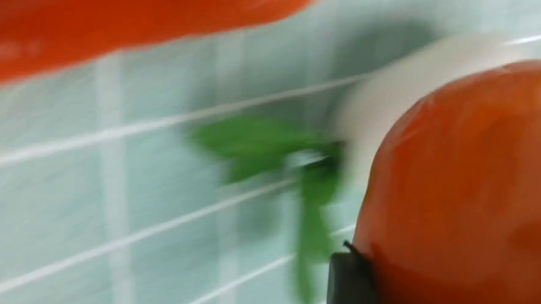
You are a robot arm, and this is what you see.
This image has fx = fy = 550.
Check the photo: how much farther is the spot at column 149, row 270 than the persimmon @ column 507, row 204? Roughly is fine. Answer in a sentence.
I'd say 12 cm.
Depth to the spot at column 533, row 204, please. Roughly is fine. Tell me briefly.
9 cm, roughly.
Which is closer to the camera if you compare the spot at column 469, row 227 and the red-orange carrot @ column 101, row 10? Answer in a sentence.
The spot at column 469, row 227 is nearer the lens.
